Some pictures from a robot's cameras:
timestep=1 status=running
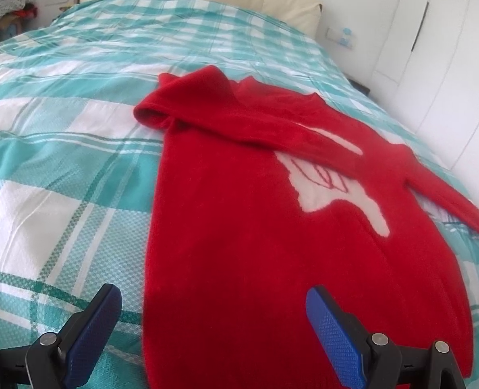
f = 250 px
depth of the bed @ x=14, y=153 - 16.4 centimeters
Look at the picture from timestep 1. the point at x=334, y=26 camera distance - 149.6 centimeters
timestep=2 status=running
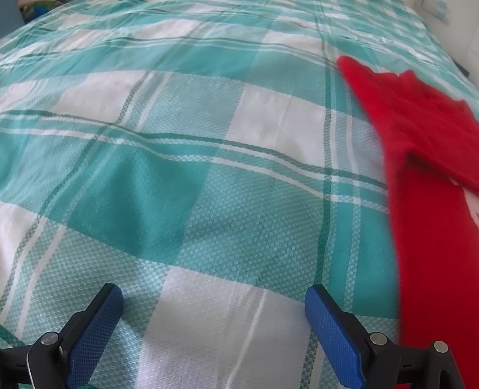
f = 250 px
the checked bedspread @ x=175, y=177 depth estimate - 14.6 centimeters
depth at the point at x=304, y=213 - 14.3 centimeters
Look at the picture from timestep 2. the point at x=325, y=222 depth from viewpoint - 14.2 centimeters
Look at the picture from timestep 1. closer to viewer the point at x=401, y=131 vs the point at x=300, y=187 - the point at x=300, y=187
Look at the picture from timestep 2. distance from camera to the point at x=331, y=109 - 20.8 centimeters
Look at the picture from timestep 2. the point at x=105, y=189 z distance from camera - 13.5 centimeters
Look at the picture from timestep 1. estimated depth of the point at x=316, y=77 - 75.9 centimeters
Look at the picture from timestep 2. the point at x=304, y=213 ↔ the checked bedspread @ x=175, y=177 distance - 7.9 centimeters
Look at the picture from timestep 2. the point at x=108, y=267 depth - 11.0 centimeters
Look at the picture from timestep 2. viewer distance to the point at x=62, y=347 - 5.3 centimeters
